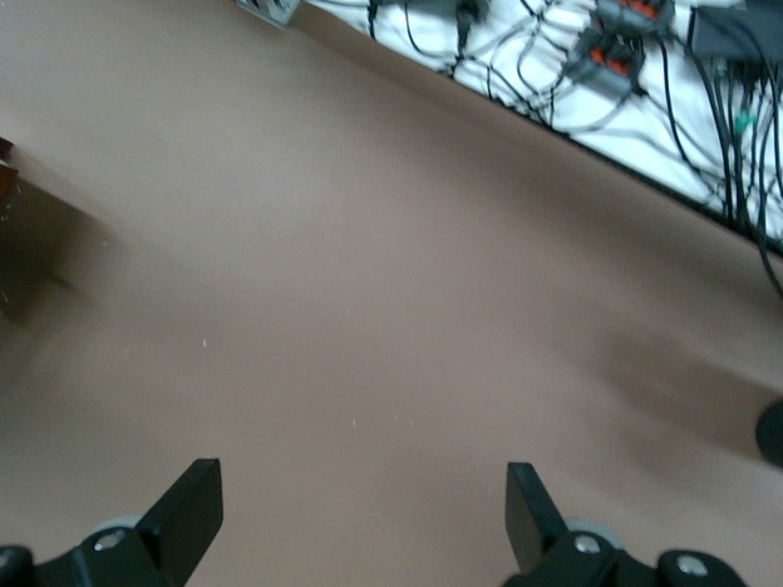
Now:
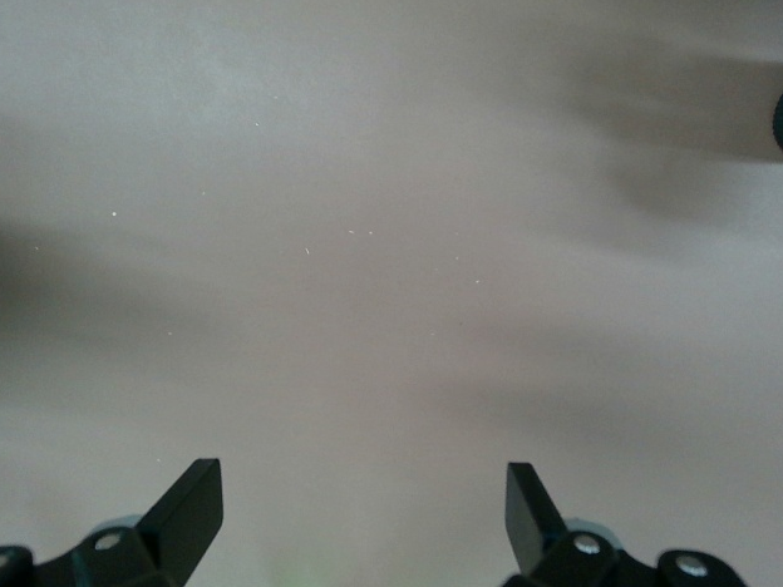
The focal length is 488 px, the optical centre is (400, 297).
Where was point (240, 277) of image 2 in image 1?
[287, 428]
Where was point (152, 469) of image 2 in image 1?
hidden
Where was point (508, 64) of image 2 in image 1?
[555, 324]
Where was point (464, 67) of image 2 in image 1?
[521, 316]
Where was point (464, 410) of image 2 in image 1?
out of view
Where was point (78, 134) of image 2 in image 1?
[200, 276]
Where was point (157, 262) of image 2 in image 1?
[221, 394]
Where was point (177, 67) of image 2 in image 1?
[299, 251]
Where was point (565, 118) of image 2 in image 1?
[591, 377]
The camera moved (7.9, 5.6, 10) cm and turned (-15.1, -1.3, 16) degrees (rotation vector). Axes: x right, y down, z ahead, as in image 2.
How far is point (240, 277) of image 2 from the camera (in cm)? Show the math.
Same point in image 1: (287, 428)
Lens distortion: small
With the camera's turn undone = (287, 428) rotated by (15.1, 1.3, -16) degrees = (324, 321)
Disparity in x = 324 - 240 = 84 px
Pixels from centre = 324 - 400 = -76 px
Depth = (focal length × move right - pixels from centre × move ahead) / disparity = (488 × 7.9 - (-76) × 10) / 84 = (3855.2 - (-760)) / 84 = 4615.2 / 84 = 54.9 cm
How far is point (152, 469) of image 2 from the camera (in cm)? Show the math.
Same point in image 1: hidden, so can't triangulate
Depth ≈ 61.6 cm
